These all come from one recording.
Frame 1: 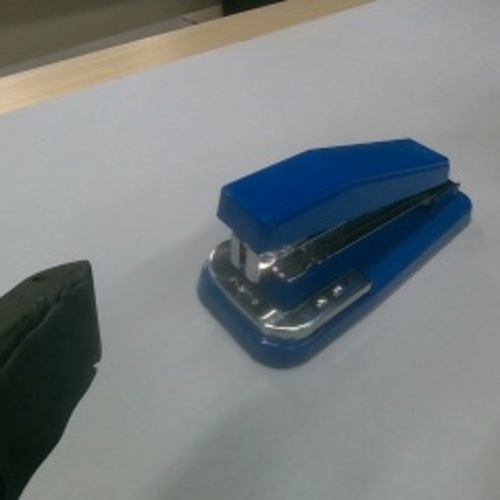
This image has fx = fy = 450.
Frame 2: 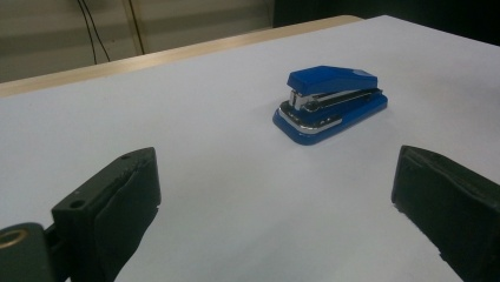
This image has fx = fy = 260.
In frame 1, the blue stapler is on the right.
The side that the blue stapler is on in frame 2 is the right.
